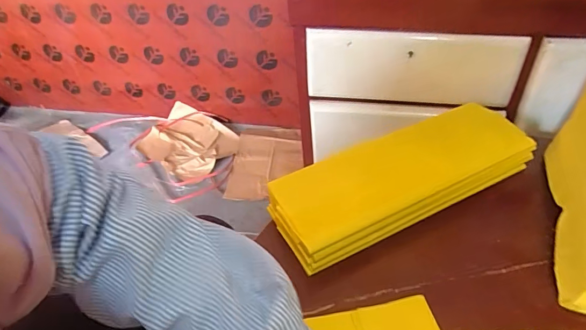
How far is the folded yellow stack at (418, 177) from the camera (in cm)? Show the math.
Edge pixels: (282, 234), (509, 120)
True span ~ 34.1 cm
Span in pixels = sqrt((509 - 282)**2 + (234 - 120)**2) = 254 px
Focal length ~ 400 px
Distance = focal length * true span / span in pixels = 400 * 34.1 / 254 = 53.7 cm
